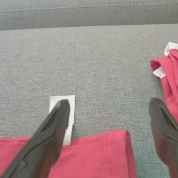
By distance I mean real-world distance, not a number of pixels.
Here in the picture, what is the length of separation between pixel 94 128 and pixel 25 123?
6.7 cm

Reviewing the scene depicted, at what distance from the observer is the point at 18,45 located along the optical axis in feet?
0.957

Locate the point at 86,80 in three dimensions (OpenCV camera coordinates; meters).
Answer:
(-0.003, -0.010, 0.225)

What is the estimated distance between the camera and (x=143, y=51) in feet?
0.838

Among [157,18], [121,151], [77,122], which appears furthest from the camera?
[157,18]

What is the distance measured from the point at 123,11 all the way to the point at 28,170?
41.6 centimetres

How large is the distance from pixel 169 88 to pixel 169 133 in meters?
0.095

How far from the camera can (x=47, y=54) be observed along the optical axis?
0.877ft

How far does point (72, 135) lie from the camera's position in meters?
0.181

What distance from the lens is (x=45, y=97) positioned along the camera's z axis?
0.212 metres

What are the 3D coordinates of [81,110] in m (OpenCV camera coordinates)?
(-0.007, 0.021, 0.198)

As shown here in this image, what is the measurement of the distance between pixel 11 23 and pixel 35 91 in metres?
0.300

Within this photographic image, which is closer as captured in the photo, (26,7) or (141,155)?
(141,155)

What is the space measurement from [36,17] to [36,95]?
0.947 feet

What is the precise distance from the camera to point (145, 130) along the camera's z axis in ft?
0.584

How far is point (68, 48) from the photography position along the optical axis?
0.899 feet

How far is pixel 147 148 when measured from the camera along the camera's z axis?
0.548 feet

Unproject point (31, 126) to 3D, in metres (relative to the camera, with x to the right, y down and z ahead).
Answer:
(-0.053, 0.035, 0.190)

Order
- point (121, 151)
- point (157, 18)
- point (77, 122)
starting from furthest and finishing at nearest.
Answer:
point (157, 18) → point (77, 122) → point (121, 151)

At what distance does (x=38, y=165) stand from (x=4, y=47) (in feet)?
0.838

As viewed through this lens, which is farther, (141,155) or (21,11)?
(21,11)

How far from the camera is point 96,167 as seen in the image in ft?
0.491

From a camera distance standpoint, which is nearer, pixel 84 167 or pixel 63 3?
pixel 84 167
